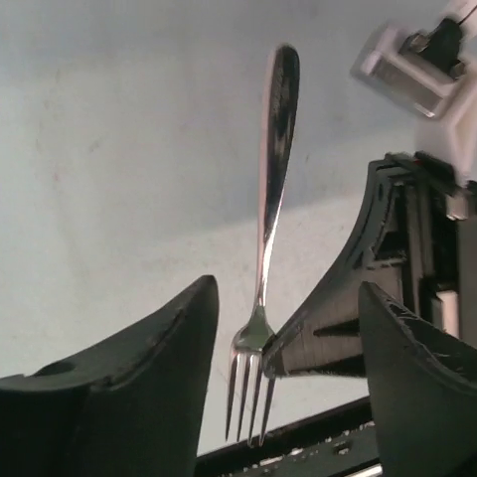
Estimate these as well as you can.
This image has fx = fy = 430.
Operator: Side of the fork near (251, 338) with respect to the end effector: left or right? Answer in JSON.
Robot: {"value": "left"}
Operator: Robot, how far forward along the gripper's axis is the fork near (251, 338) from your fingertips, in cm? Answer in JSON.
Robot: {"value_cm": 2.5}
